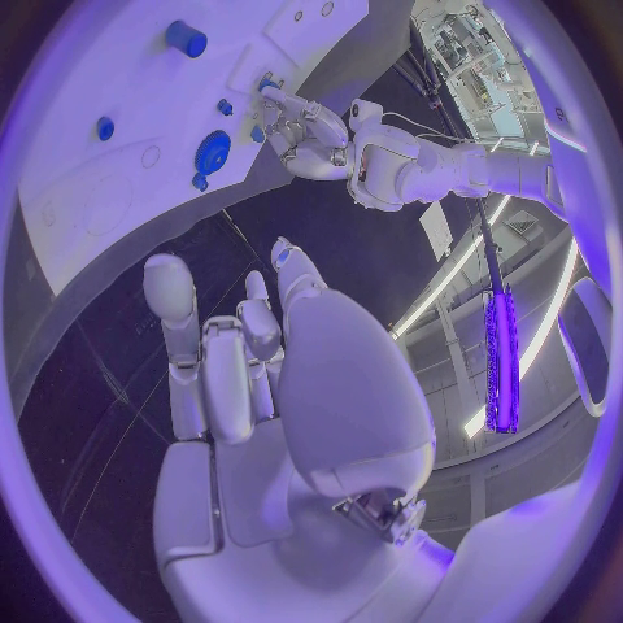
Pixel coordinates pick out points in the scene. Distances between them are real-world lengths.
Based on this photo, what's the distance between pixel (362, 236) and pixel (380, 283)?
290 mm

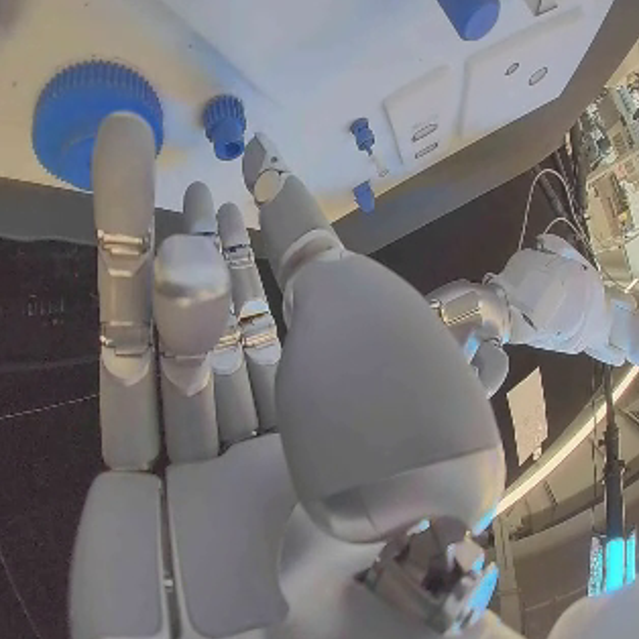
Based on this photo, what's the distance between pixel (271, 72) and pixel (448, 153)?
269 mm

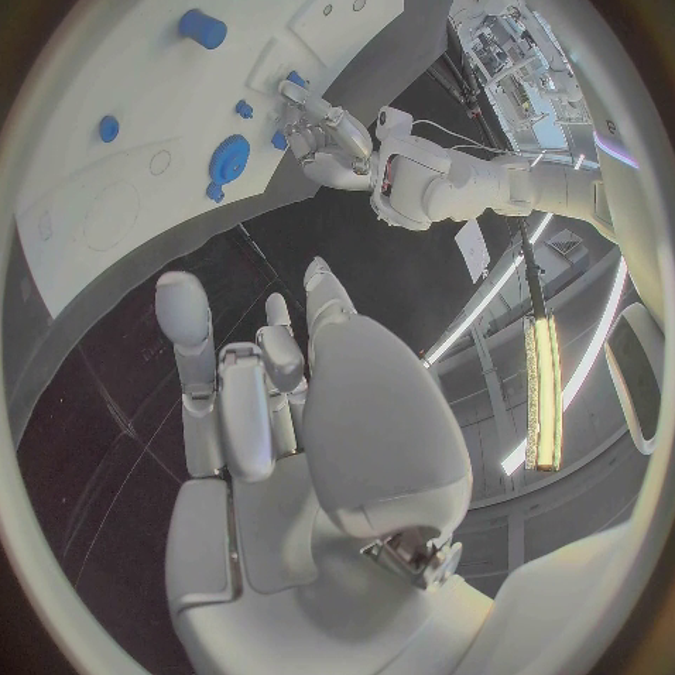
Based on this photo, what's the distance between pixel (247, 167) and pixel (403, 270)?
976 mm

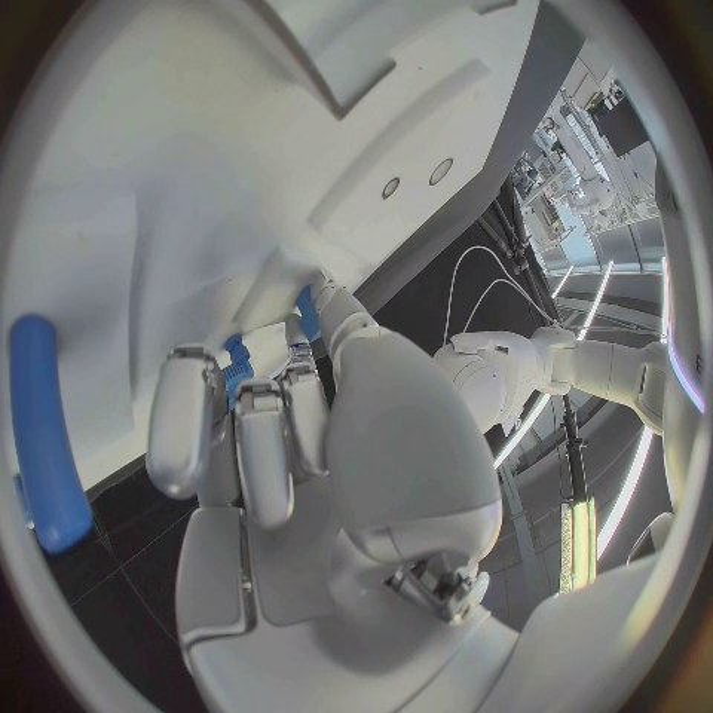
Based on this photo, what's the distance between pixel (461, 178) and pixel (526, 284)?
621 mm

